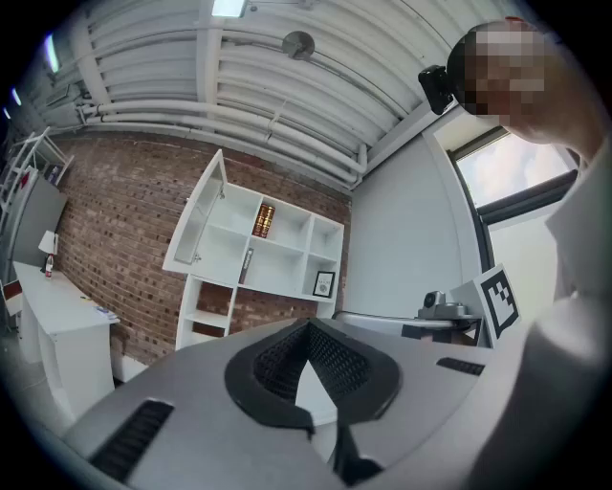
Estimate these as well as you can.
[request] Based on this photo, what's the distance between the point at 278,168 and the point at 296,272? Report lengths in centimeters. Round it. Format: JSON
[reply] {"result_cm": 112}
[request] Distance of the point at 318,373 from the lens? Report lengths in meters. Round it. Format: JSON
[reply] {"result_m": 0.08}
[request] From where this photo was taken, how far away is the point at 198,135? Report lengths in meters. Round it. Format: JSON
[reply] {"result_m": 1.10}
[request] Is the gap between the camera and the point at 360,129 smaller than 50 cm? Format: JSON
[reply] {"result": false}
